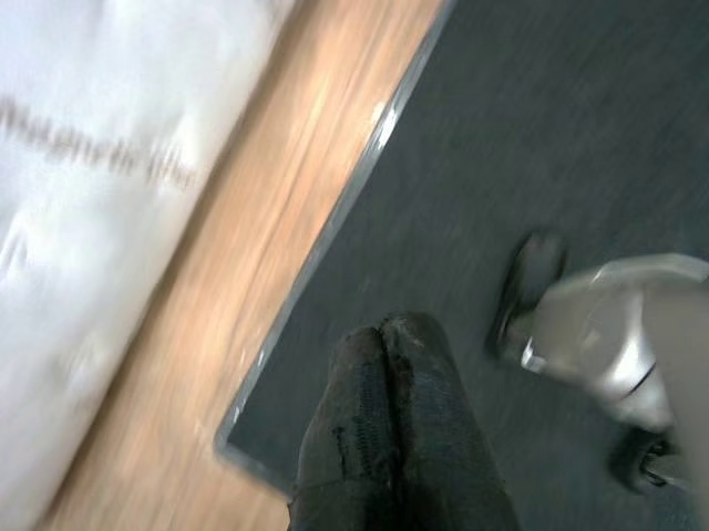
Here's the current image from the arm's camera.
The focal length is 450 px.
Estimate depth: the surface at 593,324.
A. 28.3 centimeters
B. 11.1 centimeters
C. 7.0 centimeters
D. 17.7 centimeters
A
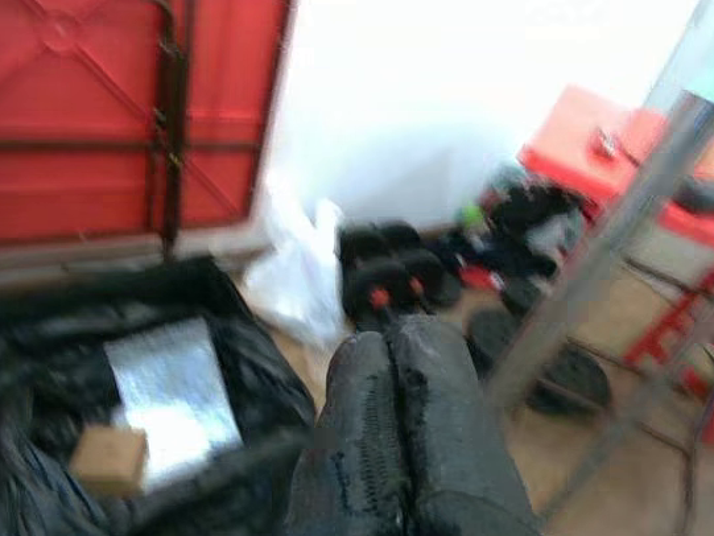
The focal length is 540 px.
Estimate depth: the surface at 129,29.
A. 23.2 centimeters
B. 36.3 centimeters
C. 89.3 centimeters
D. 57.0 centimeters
C
